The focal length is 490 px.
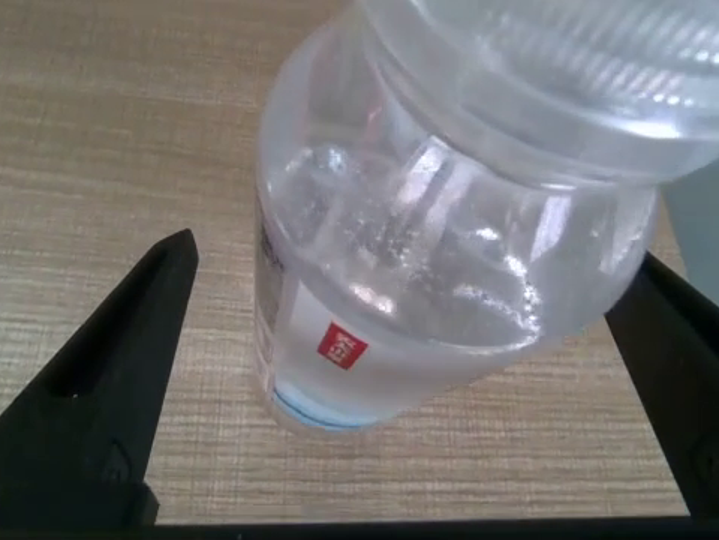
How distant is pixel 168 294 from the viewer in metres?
0.10

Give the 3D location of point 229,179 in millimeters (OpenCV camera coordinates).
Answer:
(-64, -45, 241)

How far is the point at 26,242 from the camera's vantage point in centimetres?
20.9

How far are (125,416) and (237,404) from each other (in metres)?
0.12

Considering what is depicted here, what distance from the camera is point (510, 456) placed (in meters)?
0.21

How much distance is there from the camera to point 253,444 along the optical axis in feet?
0.64

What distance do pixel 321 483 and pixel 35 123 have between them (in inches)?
8.41

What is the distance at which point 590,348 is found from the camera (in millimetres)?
244

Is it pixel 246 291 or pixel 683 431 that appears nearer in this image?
pixel 683 431

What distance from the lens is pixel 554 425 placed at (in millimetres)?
225

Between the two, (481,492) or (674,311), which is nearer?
(674,311)

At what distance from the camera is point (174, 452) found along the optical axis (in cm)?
18.9

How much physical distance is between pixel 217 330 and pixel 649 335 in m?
0.17

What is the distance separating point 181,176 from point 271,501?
0.15m

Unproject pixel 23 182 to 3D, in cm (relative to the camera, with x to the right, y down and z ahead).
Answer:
(-15.4, -4.0, 21.9)

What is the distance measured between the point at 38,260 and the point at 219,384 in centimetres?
9.6

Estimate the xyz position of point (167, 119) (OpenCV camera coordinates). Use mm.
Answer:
(-98, -77, 247)

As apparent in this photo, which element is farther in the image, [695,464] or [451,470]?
[451,470]

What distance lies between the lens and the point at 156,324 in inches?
3.65

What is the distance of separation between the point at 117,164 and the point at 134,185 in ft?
0.05

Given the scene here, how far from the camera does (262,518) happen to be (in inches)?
7.24
